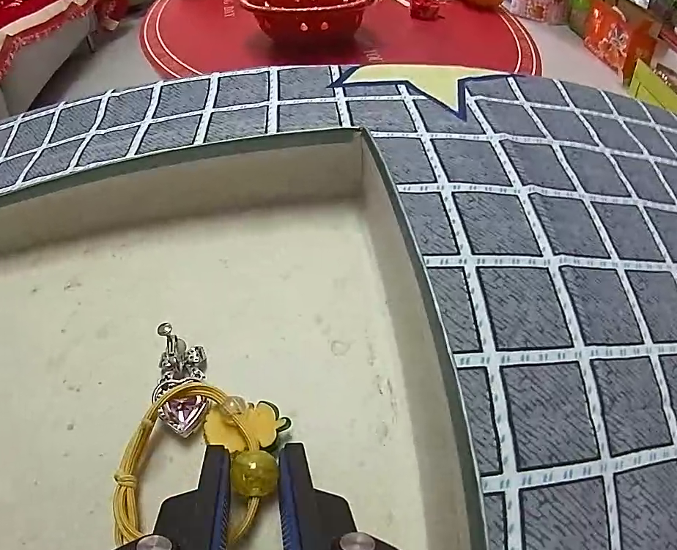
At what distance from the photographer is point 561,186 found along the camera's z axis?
0.683ft

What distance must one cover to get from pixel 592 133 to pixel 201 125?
0.236 meters

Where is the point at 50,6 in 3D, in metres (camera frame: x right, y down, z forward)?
(-0.936, -1.024, 1.162)

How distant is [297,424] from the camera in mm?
132

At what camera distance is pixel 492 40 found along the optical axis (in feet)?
1.990

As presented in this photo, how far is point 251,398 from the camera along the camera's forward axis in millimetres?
136

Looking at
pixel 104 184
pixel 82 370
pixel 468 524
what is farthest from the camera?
pixel 104 184

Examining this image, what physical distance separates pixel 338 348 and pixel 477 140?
14.7 centimetres

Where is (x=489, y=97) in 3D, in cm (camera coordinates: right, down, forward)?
(9.8, -11.3, 25.9)

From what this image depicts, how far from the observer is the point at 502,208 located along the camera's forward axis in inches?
7.71

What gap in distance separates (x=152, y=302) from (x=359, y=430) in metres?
0.089

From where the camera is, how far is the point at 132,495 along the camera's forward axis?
109 millimetres

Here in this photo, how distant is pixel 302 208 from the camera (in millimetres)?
188

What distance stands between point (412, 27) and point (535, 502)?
674mm

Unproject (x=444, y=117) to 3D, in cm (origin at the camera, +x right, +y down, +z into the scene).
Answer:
(6.2, -9.0, 24.1)

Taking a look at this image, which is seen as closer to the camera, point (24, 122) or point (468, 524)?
point (468, 524)

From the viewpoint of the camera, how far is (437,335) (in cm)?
11.8

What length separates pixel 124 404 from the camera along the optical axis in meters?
0.132

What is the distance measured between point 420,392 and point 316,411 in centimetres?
3.3

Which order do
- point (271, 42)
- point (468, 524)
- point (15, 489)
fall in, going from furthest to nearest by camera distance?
1. point (271, 42)
2. point (15, 489)
3. point (468, 524)

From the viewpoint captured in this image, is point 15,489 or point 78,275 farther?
point 78,275

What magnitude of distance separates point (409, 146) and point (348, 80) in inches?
3.09

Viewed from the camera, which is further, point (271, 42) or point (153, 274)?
point (271, 42)
